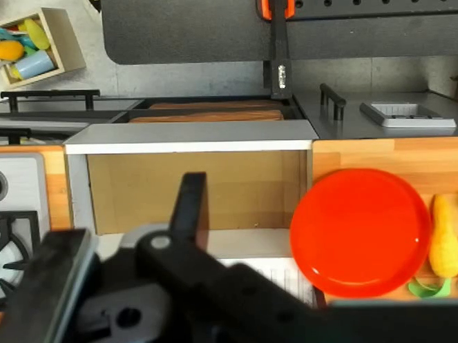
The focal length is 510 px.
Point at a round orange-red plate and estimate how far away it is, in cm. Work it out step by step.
Position in the image: (360, 228)
Edges: (290, 233), (430, 233)
Size in pixels = 430 - 290 = 140 px
Real size ≈ 18.5 cm
Distance from the camera = focal length · real size / size in pixels = 510 · 18.5 / 140 = 67.4 cm
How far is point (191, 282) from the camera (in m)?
0.094
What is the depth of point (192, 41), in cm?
48.6
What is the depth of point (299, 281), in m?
0.701
